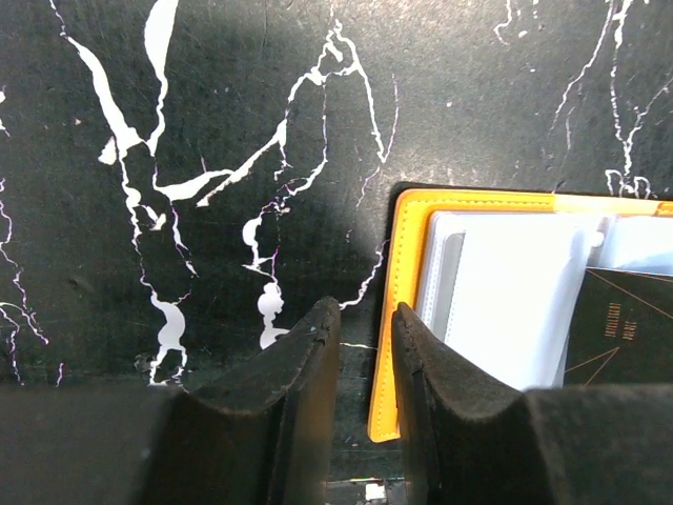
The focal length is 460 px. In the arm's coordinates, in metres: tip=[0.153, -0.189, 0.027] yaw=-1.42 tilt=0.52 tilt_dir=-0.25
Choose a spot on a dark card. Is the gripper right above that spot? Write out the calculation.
Dark card: at (655, 323)
Going straight down, the gripper lands at: (355, 292)
Error right in the picture ~ 0.107 m
Error up in the picture ~ -0.010 m
Picture right, in the arm's axes = (cos(yaw), sin(yaw)) = (cos(-1.42), sin(-1.42)) = (0.150, -0.989)
Picture up, in the arm's axes = (-sin(yaw), cos(yaw)) = (0.989, 0.150)
Move = error right * picture right + error up * picture up = 0.107 * (0.150, -0.989) + (-0.010) * (0.989, 0.150) = (0.006, -0.107) m
Goal = tip + move = (0.153, -0.189) + (0.006, -0.107) = (0.159, -0.296) m
Distance to move = sqrt(0.006**2 + (-0.107)**2) = 0.107 m
Lined up (within 0.02 m)? 0.107 >= 0.02, so no
